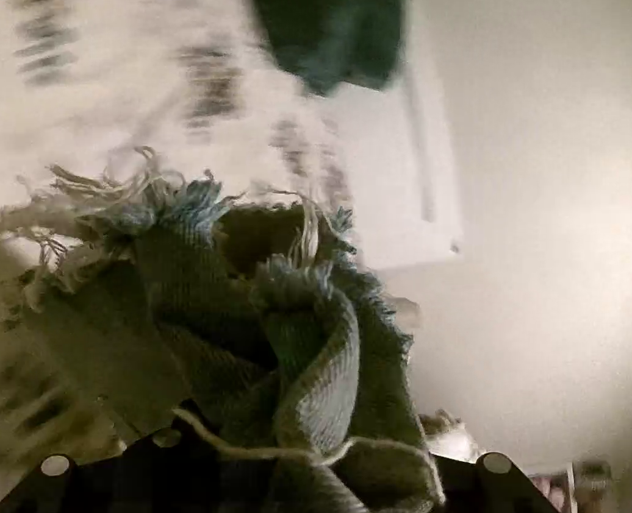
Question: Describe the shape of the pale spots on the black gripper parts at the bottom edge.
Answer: round

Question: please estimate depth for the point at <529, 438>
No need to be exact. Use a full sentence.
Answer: The camera is separated from the point at <529, 438> by 2.1 metres.

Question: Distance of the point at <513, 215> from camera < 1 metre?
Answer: nope

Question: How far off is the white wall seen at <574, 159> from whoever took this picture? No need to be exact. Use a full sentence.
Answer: From the lens, the white wall seen at <574, 159> is about 1.4 metres away.

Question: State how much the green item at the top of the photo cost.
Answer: The photo doesn't show what it cost, so I can't tell.

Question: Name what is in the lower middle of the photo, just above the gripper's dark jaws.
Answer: bunched fabric with frayed edges

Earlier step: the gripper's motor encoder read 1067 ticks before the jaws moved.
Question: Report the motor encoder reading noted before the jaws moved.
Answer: The encoder read 1067 ticks before the jaws moved.

